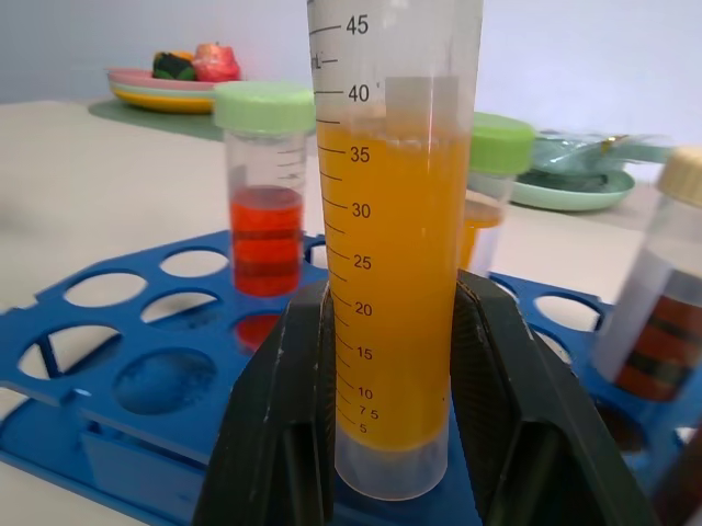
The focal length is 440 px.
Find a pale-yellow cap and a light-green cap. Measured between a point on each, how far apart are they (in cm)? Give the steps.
Pale-yellow cap: pixel (681, 180), depth ≈ 13.3 cm
Light-green cap: pixel (259, 109), depth ≈ 15.0 cm
Difference across the image ≈ 13.6 cm
Depth difference = 15.0 - 13.3 = 1.7 cm
Total distance = sqrt(difference across the image^2 + depth difference^2) = sqrt(13.6^2 + 1.7^2) = 13.7 cm
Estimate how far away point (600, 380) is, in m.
0.155
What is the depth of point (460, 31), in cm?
6.8
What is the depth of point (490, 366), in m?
0.064
